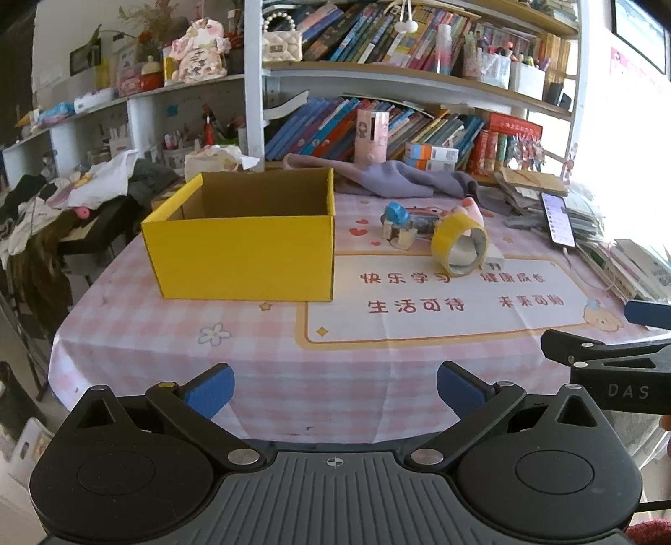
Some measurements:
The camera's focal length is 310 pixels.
the spot at pixel 454,293 distance from viewpoint: 42 cm.
the spot at pixel 477,178 camera depth: 82 cm.
sensor-to-spot at pixel 390,40 distance: 62 cm.
the spot at pixel 172,112 distance from viewpoint: 87 cm.
the spot at pixel 89,382 distance from viewpoint: 36 cm.
